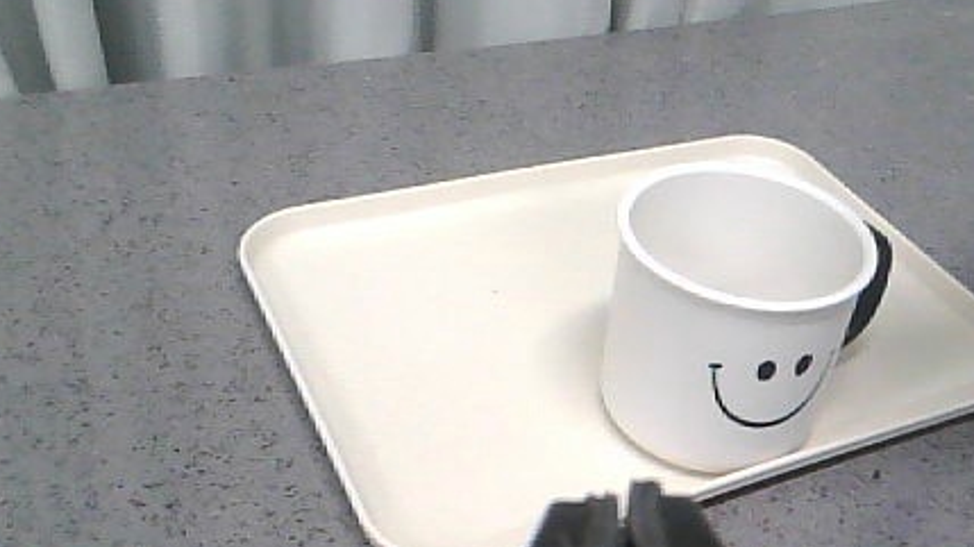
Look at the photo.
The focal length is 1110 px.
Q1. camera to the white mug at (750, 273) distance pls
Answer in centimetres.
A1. 45.2

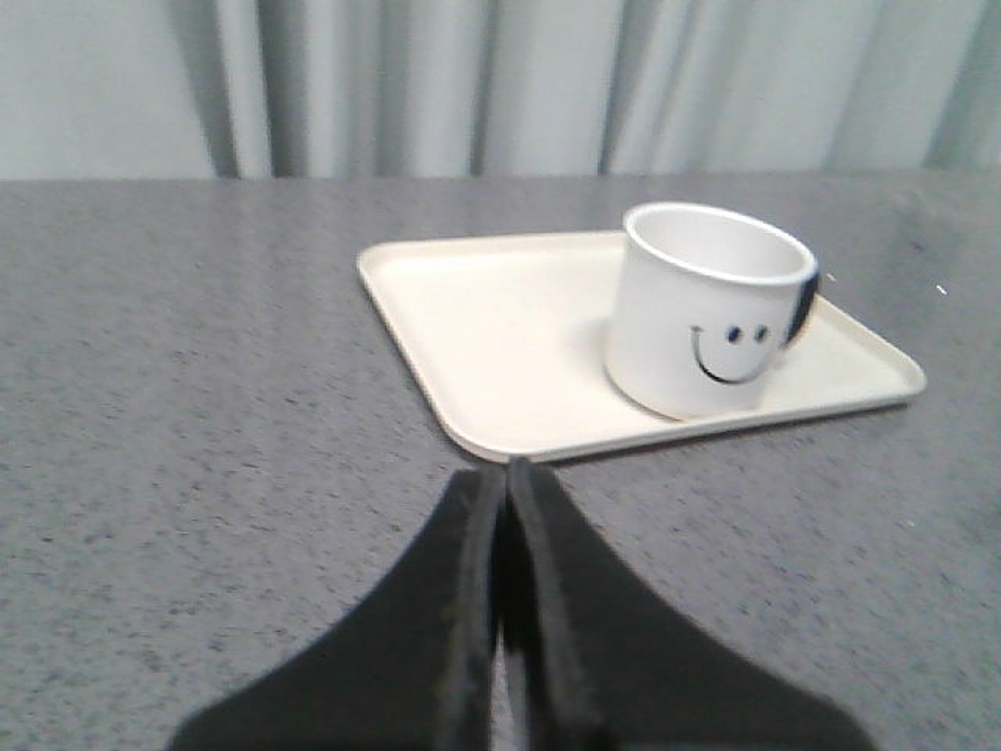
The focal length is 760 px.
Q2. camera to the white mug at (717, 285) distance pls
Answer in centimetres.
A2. 35.0

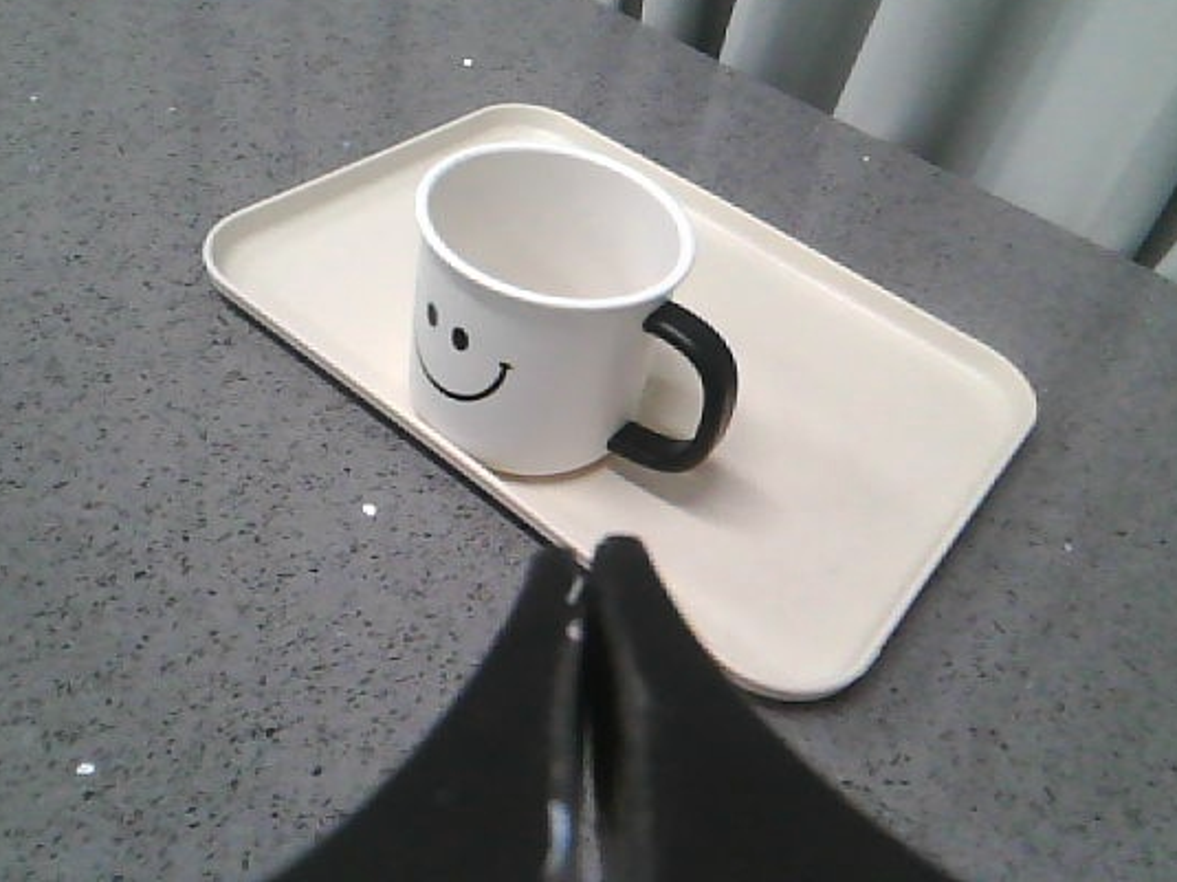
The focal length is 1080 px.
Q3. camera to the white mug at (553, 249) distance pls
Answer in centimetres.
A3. 41.3

